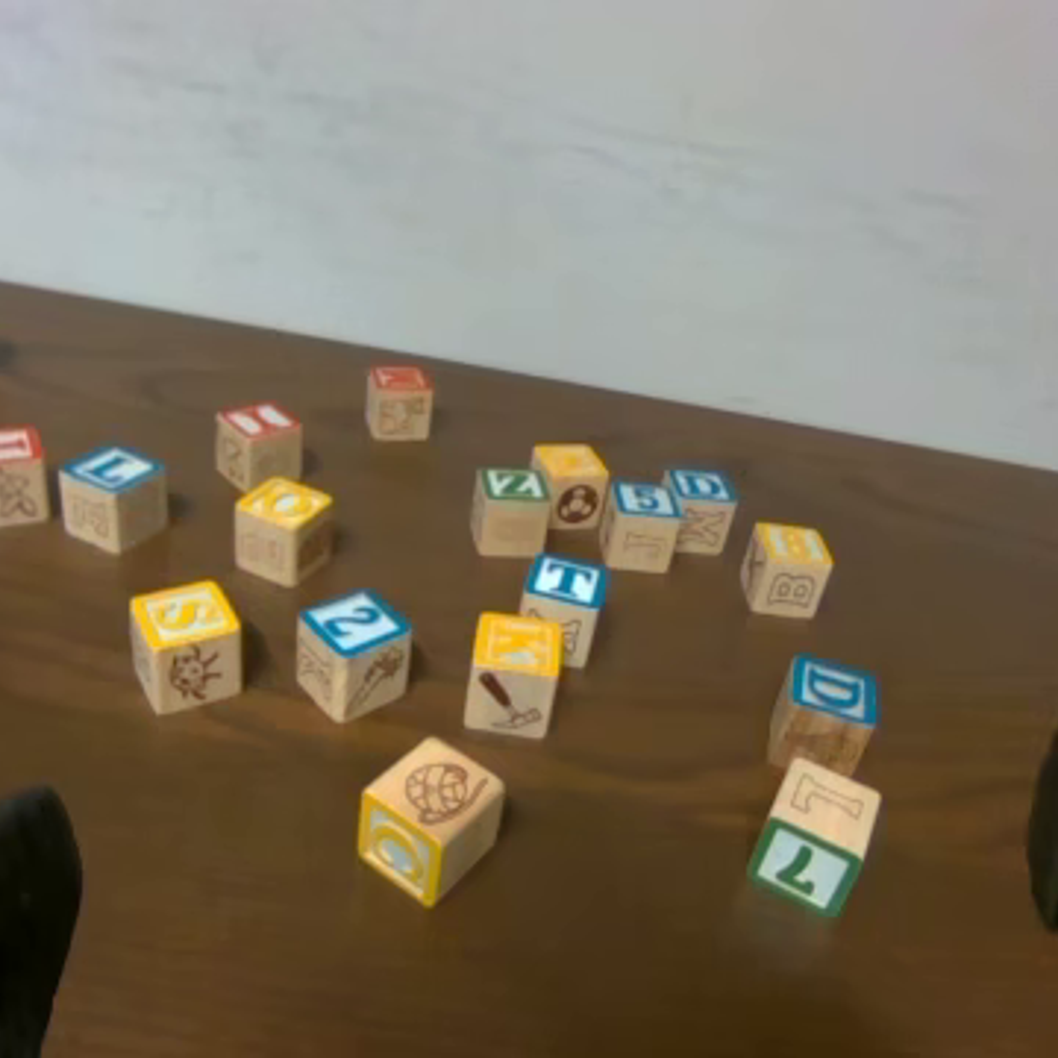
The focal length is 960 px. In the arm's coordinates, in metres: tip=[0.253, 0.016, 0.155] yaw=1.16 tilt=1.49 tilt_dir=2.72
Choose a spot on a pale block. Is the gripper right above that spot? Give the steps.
Pale block: at (354, 630)
Going straight down, the gripper lands: below the picture
Offset right in the picture ≈ -0.051 m
Offset up in the picture ≈ 0.203 m
Picture right, in the arm's axes = (cos(yaw), sin(yaw)) = (cos(1.16), sin(1.16)) = (0.399, 0.917)
Picture up, in the arm's axes = (-sin(yaw), cos(yaw)) = (-0.917, 0.399)
Move = offset right * picture right + offset up * picture up = -0.051 * (0.399, 0.917) + 0.203 * (-0.917, 0.399) = (-0.207, 0.034) m
Goal = tip + move = (0.253, 0.016) + (-0.207, 0.034) = (0.046, 0.050) m
Distance to move = sqrt((-0.207)^2 + 0.034^2) = 0.210 m
Lined up (within 0.02 m)? 0.210 >= 0.02, so no
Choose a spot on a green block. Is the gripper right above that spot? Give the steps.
Green block: at (803, 868)
Going straight down, the gripper lands: below the picture
Offset right in the picture ≈ 0.099 m
Offset up in the picture ≈ 0.139 m
Picture right, in the arm's axes = (cos(yaw), sin(yaw)) = (cos(1.16), sin(1.16)) = (0.399, 0.917)
Picture up, in the arm's axes = (-sin(yaw), cos(yaw)) = (-0.917, 0.399)
Move = offset right * picture right + offset up * picture up = 0.099 * (0.399, 0.917) + 0.139 * (-0.917, 0.399) = (-0.088, 0.146) m
Goal = tip + move = (0.253, 0.016) + (-0.088, 0.146) = (0.165, 0.162) m
Distance to move = sqrt((-0.088)^2 + 0.146^2) = 0.170 m
Lined up (within 0.02 m)? 0.170 >= 0.02, so no
